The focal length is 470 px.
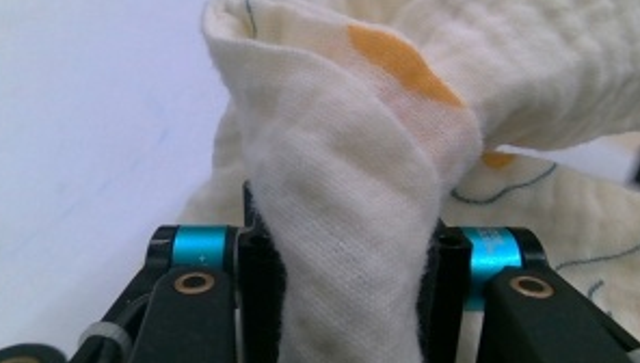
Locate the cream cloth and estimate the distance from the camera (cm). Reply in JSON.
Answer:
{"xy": [435, 145], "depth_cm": 8.3}

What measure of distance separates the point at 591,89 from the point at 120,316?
0.101 metres

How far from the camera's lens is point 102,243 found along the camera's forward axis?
0.616 feet

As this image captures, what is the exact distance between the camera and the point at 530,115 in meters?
0.101

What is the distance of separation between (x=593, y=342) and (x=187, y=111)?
0.762 ft

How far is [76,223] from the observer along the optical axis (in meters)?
0.191

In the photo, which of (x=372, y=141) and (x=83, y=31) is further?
(x=83, y=31)

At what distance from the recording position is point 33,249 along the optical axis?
178mm

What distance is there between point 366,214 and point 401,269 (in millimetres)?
10

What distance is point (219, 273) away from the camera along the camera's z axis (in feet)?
0.240

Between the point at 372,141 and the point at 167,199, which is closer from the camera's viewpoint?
the point at 372,141

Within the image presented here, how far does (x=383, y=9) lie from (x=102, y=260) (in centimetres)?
14.5

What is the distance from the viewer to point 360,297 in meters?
0.070

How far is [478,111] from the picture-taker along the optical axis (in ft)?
0.305

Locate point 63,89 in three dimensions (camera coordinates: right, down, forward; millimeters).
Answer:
(-139, -50, 245)

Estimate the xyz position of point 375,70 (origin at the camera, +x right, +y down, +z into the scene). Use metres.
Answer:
(0.010, -0.020, 0.084)

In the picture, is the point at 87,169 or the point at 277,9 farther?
the point at 87,169

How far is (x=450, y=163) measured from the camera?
0.084m
